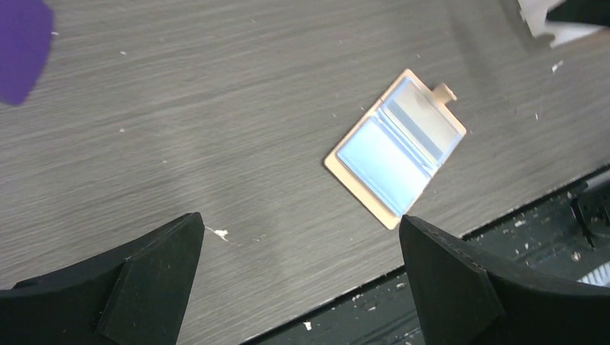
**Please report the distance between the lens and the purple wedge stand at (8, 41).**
About 25.3 centimetres

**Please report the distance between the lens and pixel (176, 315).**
About 11.9 centimetres

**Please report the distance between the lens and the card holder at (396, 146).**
About 37.0 centimetres

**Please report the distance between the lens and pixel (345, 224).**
About 34.8 centimetres

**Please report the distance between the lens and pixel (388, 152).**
About 36.5 centimetres

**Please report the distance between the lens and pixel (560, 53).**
About 47.2 centimetres

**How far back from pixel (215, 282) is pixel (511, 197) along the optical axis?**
About 10.8 centimetres

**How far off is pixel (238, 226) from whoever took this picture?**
About 31.8 centimetres

